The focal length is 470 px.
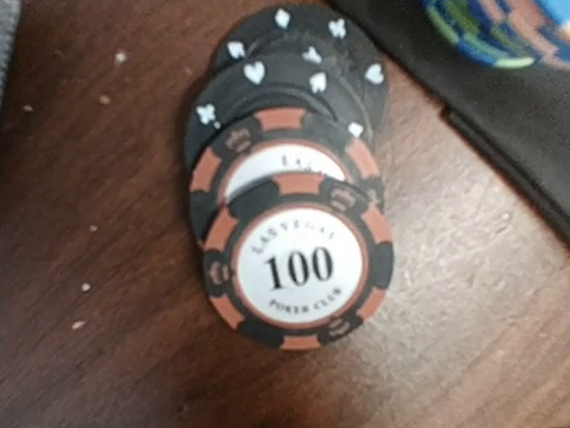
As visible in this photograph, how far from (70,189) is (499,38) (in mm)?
95

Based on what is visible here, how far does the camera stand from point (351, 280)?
0.097m

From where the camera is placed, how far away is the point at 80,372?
10.3 cm

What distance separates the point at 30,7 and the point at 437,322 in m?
0.123

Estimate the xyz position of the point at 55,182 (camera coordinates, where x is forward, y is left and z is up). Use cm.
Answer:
(9.8, 5.2, 0.8)

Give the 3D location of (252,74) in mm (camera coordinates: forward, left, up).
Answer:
(90, 6, 27)

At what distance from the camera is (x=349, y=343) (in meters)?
0.106

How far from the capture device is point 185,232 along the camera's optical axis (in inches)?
3.98

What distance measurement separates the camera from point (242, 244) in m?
0.092

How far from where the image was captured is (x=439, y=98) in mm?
100

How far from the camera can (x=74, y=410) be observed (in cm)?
10.4

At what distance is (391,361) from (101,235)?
74 mm

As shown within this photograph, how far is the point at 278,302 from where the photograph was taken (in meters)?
0.097

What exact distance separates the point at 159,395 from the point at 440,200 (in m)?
0.081

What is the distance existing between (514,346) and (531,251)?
25mm

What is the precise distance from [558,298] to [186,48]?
11.0 cm

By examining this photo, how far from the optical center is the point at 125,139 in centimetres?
9.8

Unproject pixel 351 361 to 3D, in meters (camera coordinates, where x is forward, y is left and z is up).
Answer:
(0.106, -0.016, -0.034)
